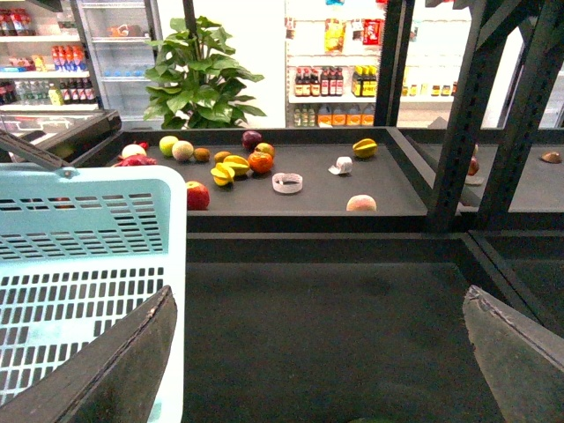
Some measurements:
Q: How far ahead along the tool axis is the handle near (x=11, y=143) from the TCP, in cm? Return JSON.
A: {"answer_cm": 26}
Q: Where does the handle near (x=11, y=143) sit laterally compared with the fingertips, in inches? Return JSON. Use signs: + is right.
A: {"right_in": -11}
